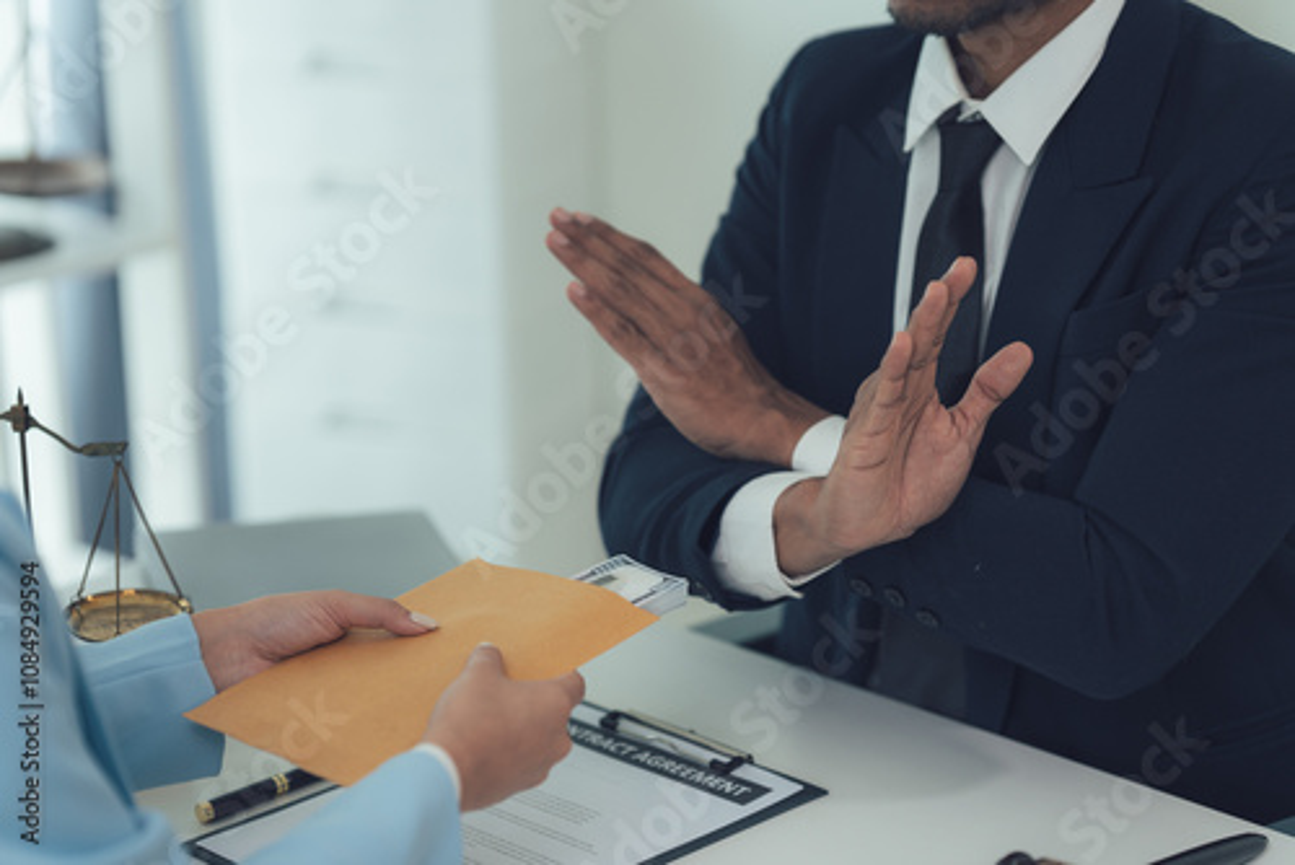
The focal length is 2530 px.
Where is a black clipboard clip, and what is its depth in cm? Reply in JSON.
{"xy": [672, 744], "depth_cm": 164.8}
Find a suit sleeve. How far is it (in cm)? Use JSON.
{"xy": [651, 449], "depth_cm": 192.7}
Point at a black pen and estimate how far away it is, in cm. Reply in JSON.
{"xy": [255, 796], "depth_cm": 159.1}
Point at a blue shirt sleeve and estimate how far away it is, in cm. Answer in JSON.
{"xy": [154, 703], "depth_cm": 154.9}
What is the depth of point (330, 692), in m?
1.479
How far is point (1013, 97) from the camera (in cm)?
184.0
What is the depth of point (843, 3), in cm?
235.7
